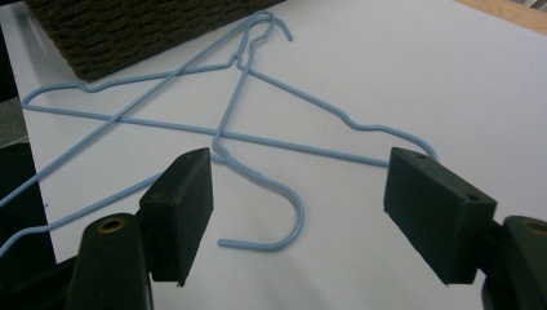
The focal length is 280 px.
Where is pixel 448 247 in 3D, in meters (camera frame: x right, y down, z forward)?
(0.046, 0.024, 0.073)

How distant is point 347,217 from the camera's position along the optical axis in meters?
0.195

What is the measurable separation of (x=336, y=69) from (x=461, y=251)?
9.75 inches

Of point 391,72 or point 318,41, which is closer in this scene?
point 391,72

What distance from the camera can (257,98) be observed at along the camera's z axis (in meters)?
0.271

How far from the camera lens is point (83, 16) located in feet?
0.845

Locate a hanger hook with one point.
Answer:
(297, 206)

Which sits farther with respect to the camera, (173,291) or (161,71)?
(161,71)

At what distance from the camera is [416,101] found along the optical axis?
257 mm

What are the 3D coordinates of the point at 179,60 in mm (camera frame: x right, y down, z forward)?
(-104, -107, 314)

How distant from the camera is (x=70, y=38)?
0.262 m

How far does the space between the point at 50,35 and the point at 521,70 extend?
0.450 m

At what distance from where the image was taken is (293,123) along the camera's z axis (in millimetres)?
250

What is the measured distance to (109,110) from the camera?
10.76 inches

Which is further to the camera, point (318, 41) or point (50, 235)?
point (318, 41)

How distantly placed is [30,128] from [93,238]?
279mm

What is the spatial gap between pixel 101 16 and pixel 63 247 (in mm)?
211

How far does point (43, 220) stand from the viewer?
0.210 meters
